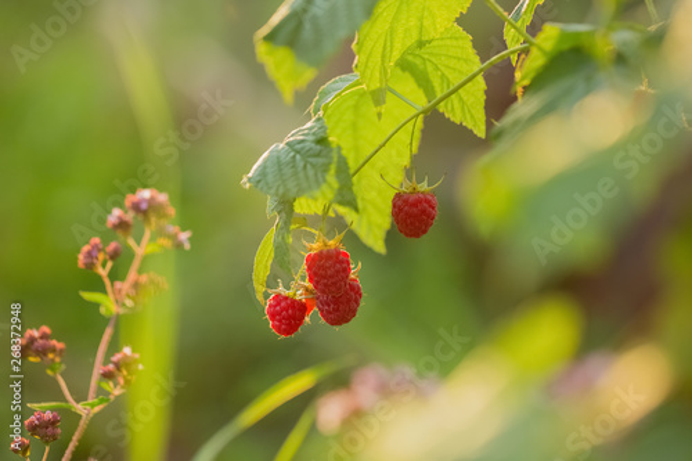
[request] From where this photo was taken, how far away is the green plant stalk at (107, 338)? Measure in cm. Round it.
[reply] The green plant stalk at (107, 338) lies at roughly 42 cm from the camera.
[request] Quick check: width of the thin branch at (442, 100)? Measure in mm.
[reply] A gripper closing on the thin branch at (442, 100) needs an opening of about 2 mm.
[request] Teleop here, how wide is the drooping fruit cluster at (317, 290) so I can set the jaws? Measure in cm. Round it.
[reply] The breadth of the drooping fruit cluster at (317, 290) is about 4 cm.
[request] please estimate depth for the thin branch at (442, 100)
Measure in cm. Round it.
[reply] Relative to the camera, the thin branch at (442, 100) sits at a depth of 34 cm.
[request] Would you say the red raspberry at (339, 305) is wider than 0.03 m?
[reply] nope
